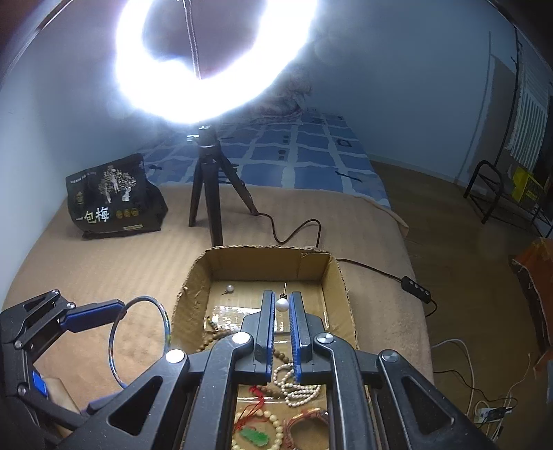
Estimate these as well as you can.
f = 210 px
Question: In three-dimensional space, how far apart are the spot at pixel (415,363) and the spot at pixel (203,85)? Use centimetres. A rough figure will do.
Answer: approx 43 centimetres

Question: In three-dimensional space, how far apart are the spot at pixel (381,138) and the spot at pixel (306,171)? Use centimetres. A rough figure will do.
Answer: approx 117 centimetres

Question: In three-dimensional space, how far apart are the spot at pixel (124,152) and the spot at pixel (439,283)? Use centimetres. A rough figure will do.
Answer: approx 147 centimetres

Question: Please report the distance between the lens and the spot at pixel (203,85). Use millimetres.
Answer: Depth: 181 millimetres.

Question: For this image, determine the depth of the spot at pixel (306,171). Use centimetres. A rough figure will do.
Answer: 56 centimetres or so.

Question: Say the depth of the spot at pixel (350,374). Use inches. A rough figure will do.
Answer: Roughly 2 inches.

